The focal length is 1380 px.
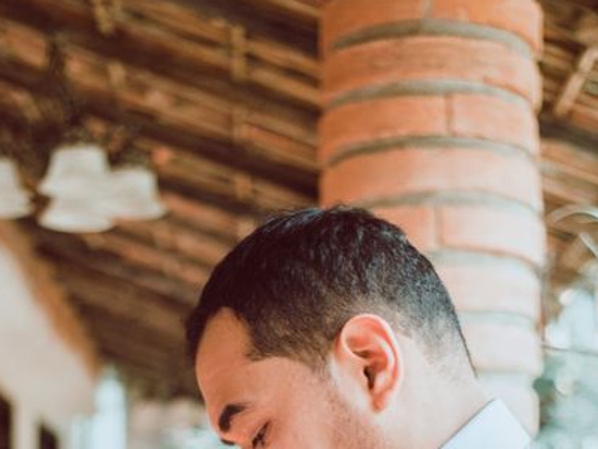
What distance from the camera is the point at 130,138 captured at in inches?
213

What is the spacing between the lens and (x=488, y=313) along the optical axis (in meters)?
2.57

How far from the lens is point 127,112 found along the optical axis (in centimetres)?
627

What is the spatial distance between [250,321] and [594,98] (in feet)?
11.2

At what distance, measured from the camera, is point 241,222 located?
7130 millimetres

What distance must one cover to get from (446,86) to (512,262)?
0.36 m

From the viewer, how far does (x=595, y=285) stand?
3.20 m

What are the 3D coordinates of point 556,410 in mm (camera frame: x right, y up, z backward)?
(1785, -1288, -9517)

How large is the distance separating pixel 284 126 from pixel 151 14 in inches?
30.5

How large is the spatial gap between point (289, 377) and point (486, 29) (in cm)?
160

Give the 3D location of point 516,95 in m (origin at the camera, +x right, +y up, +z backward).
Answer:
(0.43, 0.25, -2.73)

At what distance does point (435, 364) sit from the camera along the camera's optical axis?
1254mm

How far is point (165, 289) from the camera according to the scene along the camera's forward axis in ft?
31.0

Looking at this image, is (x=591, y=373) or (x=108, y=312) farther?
(x=108, y=312)

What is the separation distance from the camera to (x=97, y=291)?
36.2 feet

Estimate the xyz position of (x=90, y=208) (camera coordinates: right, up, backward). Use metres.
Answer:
(-0.80, 0.06, -5.36)

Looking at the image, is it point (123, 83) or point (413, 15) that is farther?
point (123, 83)

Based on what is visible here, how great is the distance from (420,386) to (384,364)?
0.15 feet

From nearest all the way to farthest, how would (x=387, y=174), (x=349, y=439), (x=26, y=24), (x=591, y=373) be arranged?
(x=349, y=439) → (x=387, y=174) → (x=26, y=24) → (x=591, y=373)

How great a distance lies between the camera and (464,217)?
260 cm

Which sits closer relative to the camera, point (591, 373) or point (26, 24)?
point (26, 24)

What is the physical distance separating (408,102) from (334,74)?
0.64ft

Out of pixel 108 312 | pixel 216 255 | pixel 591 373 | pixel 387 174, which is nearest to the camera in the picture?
pixel 387 174
